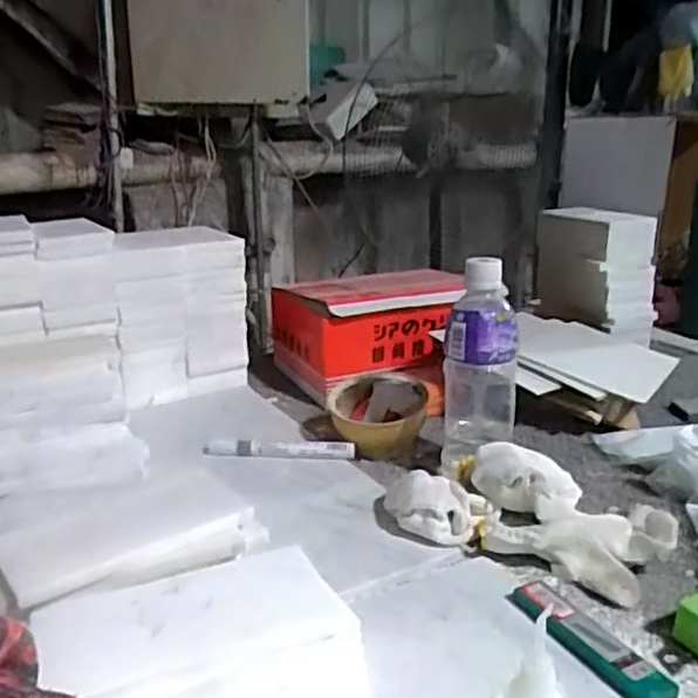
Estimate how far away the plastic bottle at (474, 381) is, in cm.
63.6
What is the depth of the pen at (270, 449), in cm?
70.5
